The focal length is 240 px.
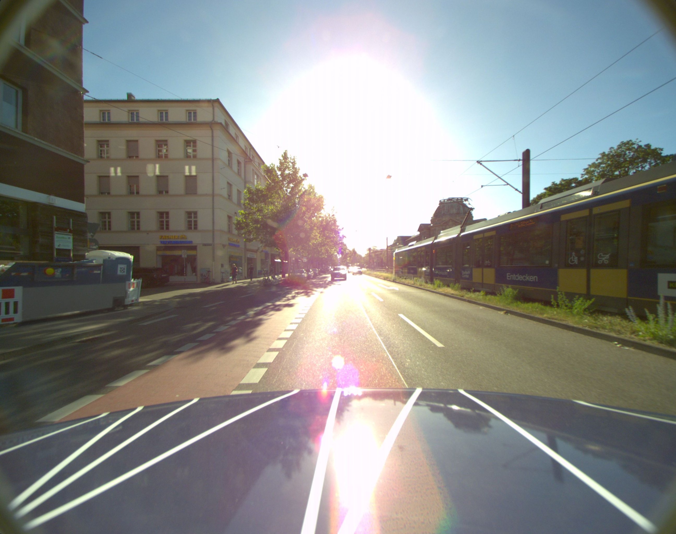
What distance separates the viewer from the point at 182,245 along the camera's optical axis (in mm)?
22518

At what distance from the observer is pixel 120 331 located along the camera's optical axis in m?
6.84

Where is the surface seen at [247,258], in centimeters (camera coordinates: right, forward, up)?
(-1116, 2894, 132)

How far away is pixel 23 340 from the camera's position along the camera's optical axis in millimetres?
5592

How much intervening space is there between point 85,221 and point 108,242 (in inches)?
634

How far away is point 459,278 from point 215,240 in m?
20.8

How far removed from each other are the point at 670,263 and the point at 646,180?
5.93 ft

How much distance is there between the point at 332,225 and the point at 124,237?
23873 mm

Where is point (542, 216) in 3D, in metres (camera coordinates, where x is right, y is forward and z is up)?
(6.10, 7.12, 1.59)

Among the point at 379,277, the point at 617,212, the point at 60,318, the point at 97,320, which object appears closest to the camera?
the point at 617,212

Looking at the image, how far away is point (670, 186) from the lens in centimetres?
436

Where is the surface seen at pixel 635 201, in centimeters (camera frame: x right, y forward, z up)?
(606, 485, 140)

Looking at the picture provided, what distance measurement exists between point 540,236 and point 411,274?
12.9 meters

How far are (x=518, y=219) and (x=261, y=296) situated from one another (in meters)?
12.7

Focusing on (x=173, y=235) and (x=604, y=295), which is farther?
(x=173, y=235)

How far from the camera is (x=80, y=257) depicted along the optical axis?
10.3 m

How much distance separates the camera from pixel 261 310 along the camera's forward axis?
9551 millimetres

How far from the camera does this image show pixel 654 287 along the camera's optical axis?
4.52 m

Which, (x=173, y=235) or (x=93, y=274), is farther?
(x=173, y=235)

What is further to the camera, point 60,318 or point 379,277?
point 379,277

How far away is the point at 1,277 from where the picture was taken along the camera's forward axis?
6.48 metres

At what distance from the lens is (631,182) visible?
16.9ft

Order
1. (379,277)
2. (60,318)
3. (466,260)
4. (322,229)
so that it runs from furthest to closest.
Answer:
(322,229), (379,277), (466,260), (60,318)
